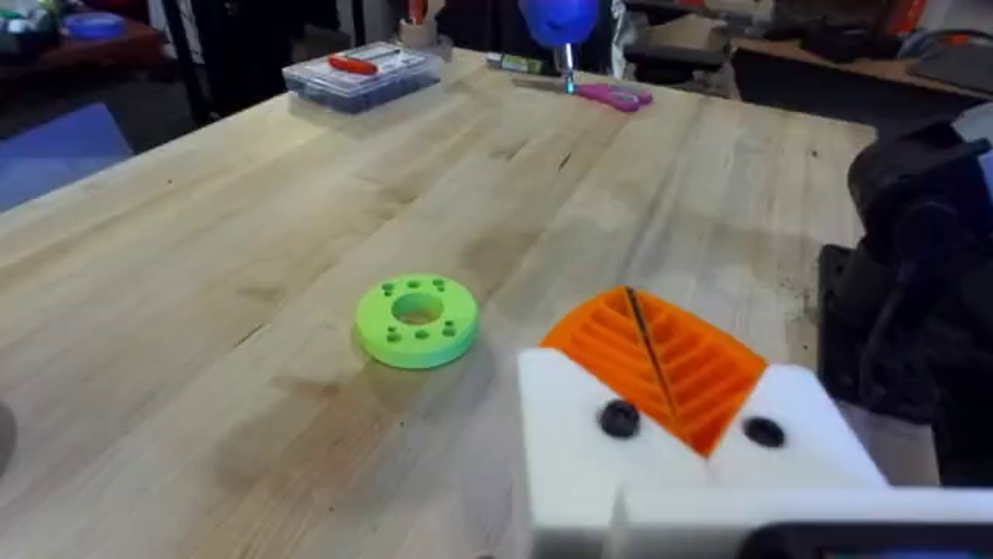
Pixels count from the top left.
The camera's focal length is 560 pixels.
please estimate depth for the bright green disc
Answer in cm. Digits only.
43.6

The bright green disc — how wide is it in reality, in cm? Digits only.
8.7

